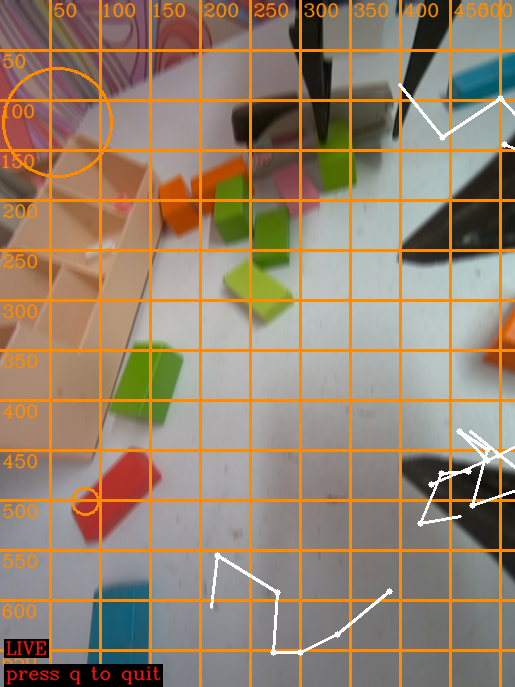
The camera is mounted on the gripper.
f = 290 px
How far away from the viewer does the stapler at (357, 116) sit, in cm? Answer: 29.9 centimetres
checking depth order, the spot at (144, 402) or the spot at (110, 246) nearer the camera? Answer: the spot at (144, 402)
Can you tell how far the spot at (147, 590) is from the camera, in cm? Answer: 17.2 centimetres
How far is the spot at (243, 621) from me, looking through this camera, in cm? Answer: 15.2 centimetres
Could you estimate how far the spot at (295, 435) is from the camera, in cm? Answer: 19.2 centimetres
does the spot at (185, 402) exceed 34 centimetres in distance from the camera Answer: no
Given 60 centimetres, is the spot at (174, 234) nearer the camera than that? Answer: yes
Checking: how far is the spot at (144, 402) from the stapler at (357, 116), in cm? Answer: 32.7 centimetres
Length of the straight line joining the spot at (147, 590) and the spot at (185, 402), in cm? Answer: 12.5 centimetres
